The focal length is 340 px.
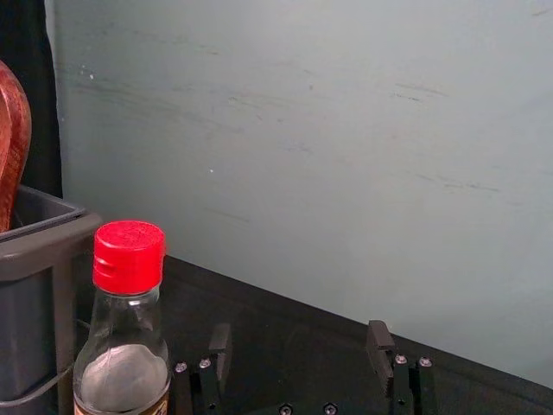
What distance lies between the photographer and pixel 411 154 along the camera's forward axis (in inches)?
24.40

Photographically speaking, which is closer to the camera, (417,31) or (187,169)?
(417,31)

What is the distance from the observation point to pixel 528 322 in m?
0.646

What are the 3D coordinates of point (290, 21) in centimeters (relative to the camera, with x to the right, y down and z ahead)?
(2.7, -33.9, 61.3)

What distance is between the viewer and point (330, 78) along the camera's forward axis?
0.623 metres

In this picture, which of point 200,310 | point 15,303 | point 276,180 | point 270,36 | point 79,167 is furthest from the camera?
point 79,167

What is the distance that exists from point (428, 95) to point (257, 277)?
0.512m

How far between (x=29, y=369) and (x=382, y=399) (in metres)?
0.277

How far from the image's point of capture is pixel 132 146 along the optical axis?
30.97 inches

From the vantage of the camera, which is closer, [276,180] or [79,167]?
[276,180]

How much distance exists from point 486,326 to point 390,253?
0.236 m

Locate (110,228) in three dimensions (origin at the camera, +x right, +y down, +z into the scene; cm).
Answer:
(-7.2, 0.9, 14.8)

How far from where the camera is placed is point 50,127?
31.10 inches

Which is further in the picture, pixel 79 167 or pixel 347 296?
pixel 79 167

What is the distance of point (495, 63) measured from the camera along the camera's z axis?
545mm

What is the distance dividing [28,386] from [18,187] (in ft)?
0.351

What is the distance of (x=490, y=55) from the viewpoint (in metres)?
0.544

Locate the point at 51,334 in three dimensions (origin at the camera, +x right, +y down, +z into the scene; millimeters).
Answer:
(-113, 63, 170)

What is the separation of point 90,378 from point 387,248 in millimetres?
611

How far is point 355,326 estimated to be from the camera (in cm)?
39.6

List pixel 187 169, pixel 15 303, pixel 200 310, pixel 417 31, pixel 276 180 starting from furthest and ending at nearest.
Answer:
pixel 187 169, pixel 276 180, pixel 417 31, pixel 200 310, pixel 15 303

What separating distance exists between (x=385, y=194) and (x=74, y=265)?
580 mm

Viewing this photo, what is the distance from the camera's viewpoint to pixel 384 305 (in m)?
0.720
